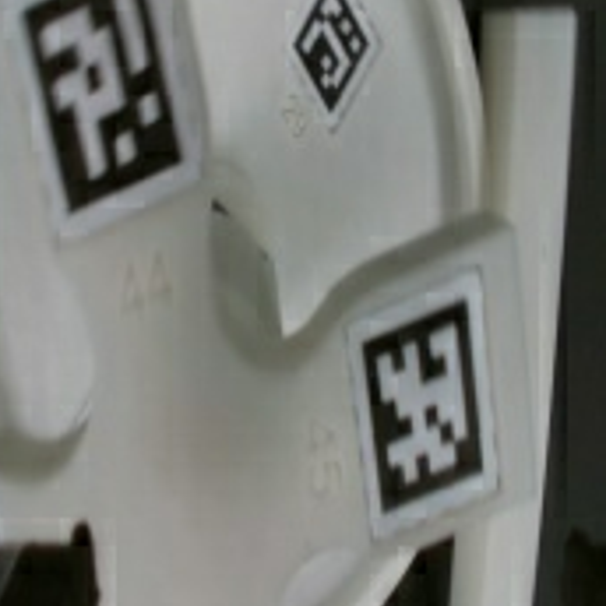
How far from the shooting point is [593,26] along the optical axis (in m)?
0.215

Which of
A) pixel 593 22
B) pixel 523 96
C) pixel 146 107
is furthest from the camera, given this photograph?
pixel 593 22

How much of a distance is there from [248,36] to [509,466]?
0.130 m

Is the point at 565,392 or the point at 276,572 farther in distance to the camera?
the point at 565,392

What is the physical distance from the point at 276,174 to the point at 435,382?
0.115 metres

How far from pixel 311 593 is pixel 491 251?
0.158 metres

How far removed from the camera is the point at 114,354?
0.095m

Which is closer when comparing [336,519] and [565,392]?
[336,519]

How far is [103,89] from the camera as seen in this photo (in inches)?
3.49

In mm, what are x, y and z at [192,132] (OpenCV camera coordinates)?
(-18, -16, 91)

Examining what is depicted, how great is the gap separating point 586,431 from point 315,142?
0.137 metres

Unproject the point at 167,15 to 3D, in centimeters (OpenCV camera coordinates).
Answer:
(-2.2, -2.6, 8.8)

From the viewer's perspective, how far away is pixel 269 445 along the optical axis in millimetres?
101

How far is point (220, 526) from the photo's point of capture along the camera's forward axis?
0.102 meters

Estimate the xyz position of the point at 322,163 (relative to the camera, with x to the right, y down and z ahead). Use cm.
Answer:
(0.7, -2.9, 20.8)

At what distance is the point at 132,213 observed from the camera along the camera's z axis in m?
0.092

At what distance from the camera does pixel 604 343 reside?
0.235 m

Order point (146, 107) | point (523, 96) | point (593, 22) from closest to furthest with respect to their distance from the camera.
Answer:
point (146, 107) → point (523, 96) → point (593, 22)

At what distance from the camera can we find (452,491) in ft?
0.349

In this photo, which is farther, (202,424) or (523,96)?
(523,96)

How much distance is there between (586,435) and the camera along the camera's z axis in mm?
241

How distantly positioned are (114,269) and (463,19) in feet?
0.461
